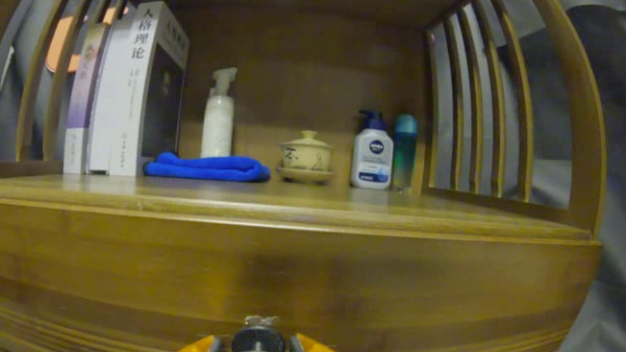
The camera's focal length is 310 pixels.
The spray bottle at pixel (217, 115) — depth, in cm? About 43.2 centimetres from the camera.
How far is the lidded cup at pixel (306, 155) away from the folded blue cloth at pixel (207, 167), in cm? Roughly 13.5 centimetres.
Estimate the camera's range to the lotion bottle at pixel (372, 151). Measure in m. Roughly 0.471 metres.
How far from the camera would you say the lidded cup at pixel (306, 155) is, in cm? Approximately 41.4 centimetres.
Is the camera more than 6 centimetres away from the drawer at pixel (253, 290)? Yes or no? Yes.
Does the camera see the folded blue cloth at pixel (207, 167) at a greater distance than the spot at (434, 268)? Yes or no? Yes.
